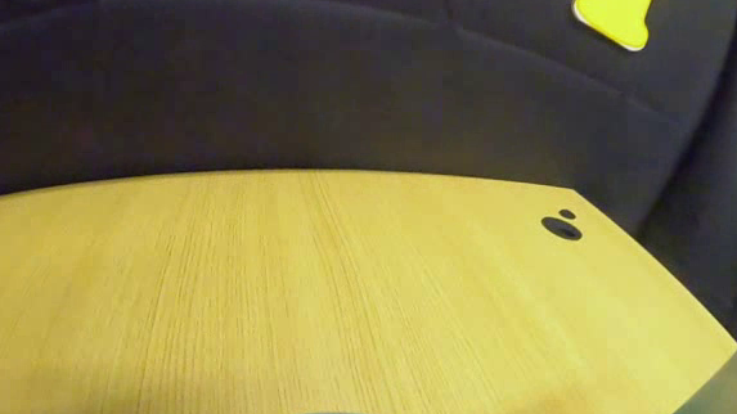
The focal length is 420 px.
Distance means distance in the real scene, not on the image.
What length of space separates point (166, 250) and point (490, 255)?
0.964 ft

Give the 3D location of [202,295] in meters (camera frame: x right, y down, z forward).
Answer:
(-0.121, 0.066, 0.280)

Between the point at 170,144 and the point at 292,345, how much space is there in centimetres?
30.8

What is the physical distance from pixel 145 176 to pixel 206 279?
0.772ft

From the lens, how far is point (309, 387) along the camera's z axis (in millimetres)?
217

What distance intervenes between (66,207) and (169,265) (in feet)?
0.659

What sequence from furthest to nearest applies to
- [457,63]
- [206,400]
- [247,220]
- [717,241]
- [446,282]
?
1. [717,241]
2. [457,63]
3. [247,220]
4. [446,282]
5. [206,400]

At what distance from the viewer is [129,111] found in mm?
380

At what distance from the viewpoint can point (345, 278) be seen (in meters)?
0.319

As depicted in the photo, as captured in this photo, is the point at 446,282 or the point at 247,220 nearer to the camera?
the point at 446,282

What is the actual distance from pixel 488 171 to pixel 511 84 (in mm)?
147

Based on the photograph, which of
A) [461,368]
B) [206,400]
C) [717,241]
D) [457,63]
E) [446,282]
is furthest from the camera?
[717,241]

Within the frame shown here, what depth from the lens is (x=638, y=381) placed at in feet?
0.820

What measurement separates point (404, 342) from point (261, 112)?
0.309 metres

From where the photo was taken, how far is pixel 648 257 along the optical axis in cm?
45.8

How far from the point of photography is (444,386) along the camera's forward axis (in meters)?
0.229

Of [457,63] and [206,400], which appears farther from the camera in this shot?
[457,63]

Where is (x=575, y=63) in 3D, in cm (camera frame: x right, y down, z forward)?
(24.9, -22.6, 45.4)

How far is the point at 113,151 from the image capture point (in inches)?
15.98

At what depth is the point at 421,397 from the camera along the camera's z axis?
0.715 feet

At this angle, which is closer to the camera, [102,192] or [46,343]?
[46,343]

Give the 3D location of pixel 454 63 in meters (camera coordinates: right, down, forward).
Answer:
(0.090, -0.187, 0.435)

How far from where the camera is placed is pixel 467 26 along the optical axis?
40.5cm
